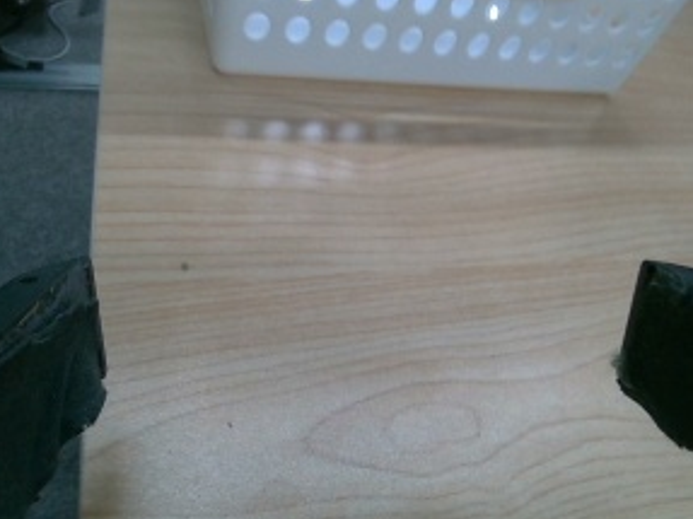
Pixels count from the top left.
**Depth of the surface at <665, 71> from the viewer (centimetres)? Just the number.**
30

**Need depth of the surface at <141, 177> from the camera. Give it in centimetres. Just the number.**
16

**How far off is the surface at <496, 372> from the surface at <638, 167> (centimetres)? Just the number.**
14

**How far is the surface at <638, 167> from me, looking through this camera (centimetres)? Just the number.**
23

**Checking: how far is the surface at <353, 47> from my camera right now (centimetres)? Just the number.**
20

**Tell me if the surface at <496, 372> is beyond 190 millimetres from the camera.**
No

